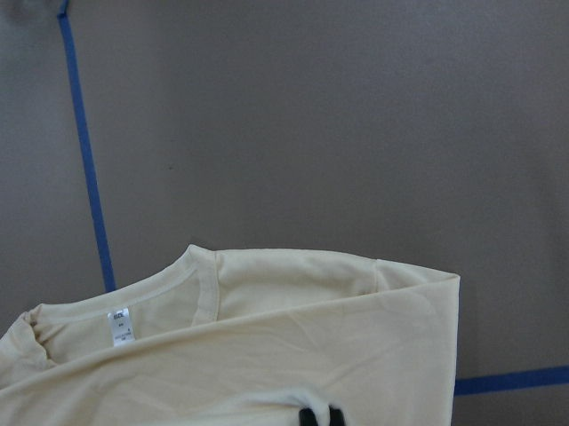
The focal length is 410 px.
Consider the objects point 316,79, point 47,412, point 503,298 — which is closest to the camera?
point 503,298

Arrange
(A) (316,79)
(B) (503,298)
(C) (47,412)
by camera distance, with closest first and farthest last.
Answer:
(B) (503,298) < (A) (316,79) < (C) (47,412)

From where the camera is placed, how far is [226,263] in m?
0.296

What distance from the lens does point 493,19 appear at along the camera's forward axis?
256mm

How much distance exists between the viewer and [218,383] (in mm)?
290

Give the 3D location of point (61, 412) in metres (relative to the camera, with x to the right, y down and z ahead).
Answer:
(-0.181, 0.162, 0.331)

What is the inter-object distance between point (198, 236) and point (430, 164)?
17.1cm

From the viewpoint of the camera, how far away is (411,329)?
255mm

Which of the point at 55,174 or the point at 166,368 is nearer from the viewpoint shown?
the point at 166,368

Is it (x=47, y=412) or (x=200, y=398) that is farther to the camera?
(x=47, y=412)

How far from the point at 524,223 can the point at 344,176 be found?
0.370 ft

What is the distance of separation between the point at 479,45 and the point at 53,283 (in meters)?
0.366

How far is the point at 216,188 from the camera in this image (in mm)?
305

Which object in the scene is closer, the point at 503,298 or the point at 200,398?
the point at 503,298

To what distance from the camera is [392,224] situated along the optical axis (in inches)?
10.59

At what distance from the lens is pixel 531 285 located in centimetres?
24.4

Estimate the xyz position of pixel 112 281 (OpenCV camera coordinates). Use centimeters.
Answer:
(-13.7, 5.6, 32.6)

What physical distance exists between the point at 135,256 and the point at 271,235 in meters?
0.113

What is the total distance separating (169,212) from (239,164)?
6.7 centimetres

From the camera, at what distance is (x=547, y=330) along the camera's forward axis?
0.241 m

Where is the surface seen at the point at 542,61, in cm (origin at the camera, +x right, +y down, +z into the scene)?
(15.5, -9.1, 24.8)

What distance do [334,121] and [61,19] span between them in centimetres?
25.9

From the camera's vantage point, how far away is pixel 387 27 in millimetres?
275
